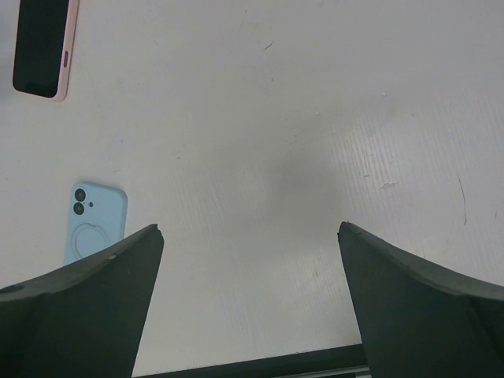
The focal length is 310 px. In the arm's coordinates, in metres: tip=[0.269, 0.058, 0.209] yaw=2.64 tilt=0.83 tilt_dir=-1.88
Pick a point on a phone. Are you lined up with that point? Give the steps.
Phone: pixel (46, 23)
Where the gripper would land, going straight down: (288, 196)
Gap right in the picture ≈ -0.296 m
Gap up in the picture ≈ 0.211 m
Picture right, in the arm's axes = (cos(yaw), sin(yaw)) = (cos(2.64), sin(2.64)) = (-0.877, 0.481)
Picture up, in the arm's axes = (-sin(yaw), cos(yaw)) = (-0.481, -0.877)
Move = gap right * picture right + gap up * picture up = -0.296 * (-0.877, 0.481) + 0.211 * (-0.481, -0.877) = (0.158, -0.327) m
New position = tip + move = (0.269, 0.058) + (0.158, -0.327) = (0.427, -0.269) m
Length of the move = sqrt(0.158^2 + (-0.327)^2) = 0.363 m
Lined up (within 0.02 m)? 0.363 >= 0.02, so no
